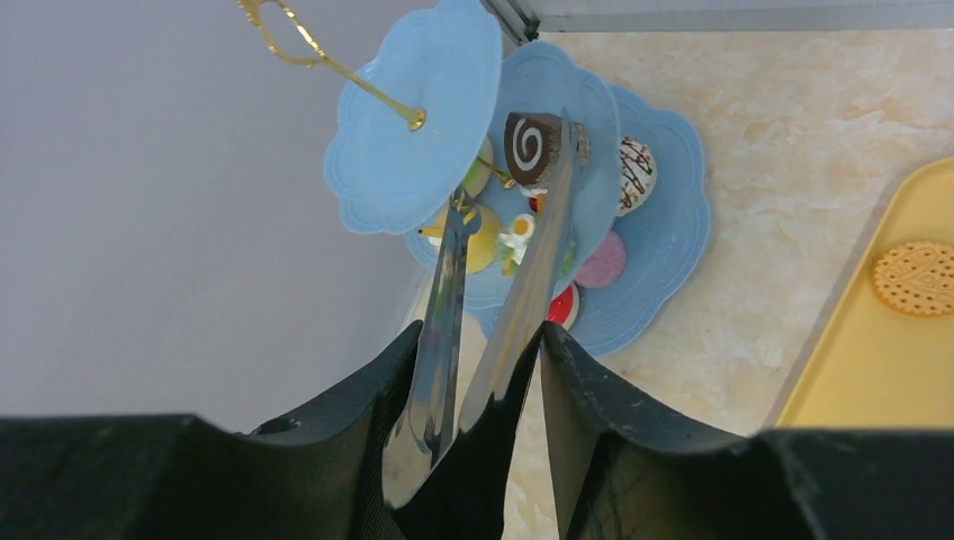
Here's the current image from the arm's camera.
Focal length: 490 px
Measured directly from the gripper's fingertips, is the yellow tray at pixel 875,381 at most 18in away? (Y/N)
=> Y
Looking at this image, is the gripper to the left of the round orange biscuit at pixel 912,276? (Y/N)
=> Y
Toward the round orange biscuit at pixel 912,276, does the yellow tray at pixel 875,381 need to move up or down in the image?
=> up
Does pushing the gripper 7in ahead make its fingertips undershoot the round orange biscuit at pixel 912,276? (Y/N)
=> N
